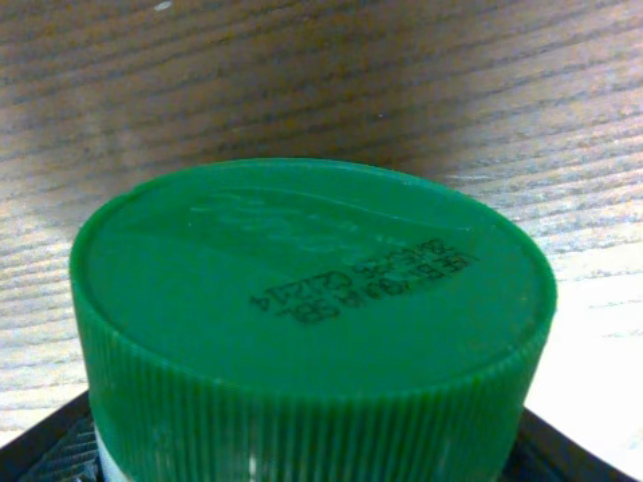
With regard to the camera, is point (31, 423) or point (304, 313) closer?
point (304, 313)

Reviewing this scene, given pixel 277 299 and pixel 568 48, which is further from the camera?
pixel 568 48

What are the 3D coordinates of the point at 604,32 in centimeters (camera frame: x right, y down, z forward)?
(5.2, -3.9, 8.4)

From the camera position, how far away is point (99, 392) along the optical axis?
61 millimetres

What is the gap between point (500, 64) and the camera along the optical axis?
3.40 inches

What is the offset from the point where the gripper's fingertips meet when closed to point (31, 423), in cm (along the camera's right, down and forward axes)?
(-8.5, 2.5, 3.7)

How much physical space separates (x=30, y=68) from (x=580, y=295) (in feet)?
0.443

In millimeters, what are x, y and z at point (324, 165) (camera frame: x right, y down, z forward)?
(1, -16, 93)

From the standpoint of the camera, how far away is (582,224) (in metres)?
0.103

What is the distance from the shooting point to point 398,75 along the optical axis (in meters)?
0.087

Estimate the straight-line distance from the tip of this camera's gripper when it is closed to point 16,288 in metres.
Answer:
0.076

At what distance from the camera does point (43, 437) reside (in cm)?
6.2

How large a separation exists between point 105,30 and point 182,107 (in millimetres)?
20

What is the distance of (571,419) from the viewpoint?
0.133 metres

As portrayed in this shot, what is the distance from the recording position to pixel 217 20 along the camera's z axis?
0.265 ft

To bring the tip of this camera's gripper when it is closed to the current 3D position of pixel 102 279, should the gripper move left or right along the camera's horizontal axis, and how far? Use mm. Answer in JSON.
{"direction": "left", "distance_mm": 24}

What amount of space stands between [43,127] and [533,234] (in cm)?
11.2

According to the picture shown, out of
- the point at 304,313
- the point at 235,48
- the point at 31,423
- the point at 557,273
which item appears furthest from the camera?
the point at 31,423

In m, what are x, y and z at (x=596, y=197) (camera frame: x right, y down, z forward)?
(0.060, -0.010, 0.100)

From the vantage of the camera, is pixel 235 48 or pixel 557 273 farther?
pixel 557 273

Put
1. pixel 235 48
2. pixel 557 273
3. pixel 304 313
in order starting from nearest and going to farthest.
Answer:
1. pixel 304 313
2. pixel 235 48
3. pixel 557 273

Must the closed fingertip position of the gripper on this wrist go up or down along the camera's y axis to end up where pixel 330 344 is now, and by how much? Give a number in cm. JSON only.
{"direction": "up", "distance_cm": 2.1}

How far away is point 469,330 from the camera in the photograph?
0.062 m

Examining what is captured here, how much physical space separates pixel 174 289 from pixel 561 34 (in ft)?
0.273

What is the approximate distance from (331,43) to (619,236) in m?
0.079

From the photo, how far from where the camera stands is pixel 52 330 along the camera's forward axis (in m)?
0.114

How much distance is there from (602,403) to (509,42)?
10.5 centimetres
